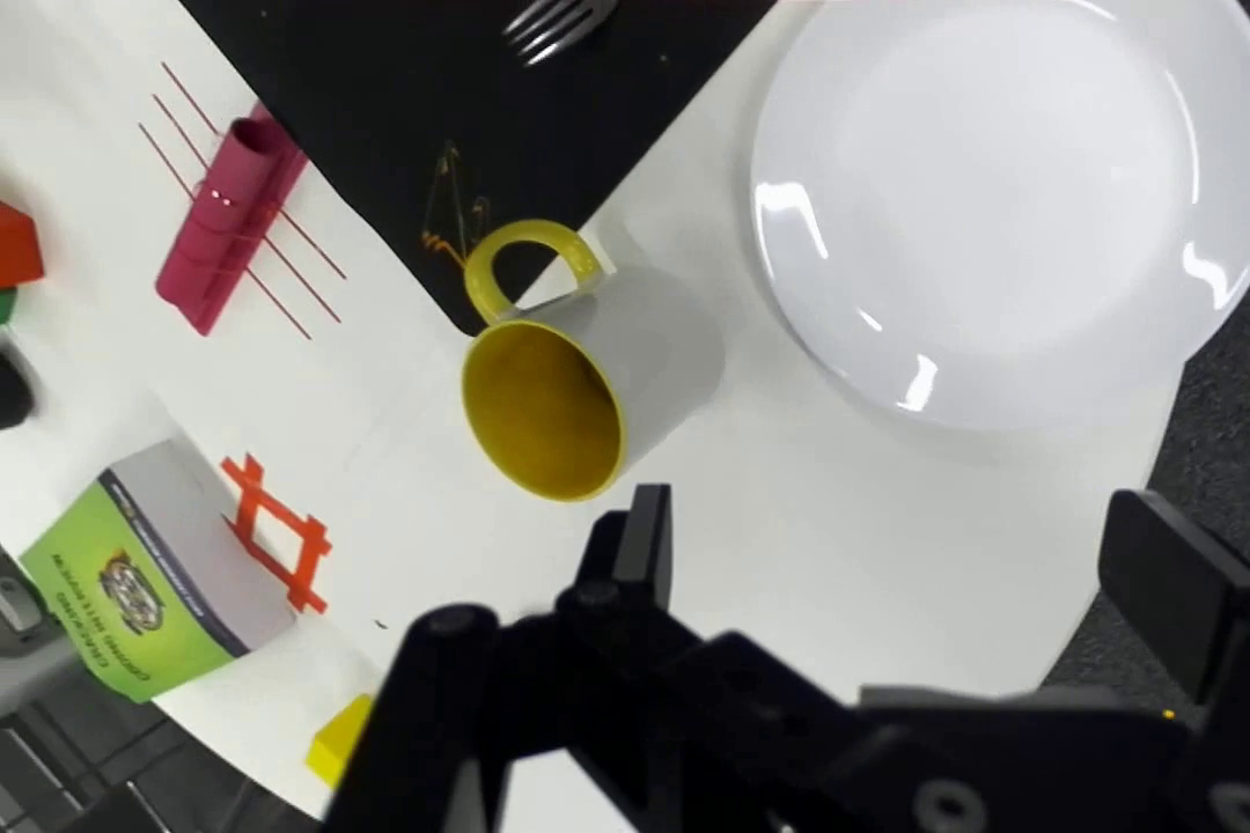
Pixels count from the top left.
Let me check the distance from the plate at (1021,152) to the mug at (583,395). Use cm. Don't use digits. twenty-two centimetres
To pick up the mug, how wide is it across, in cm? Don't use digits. eleven centimetres
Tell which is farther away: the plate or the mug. the mug
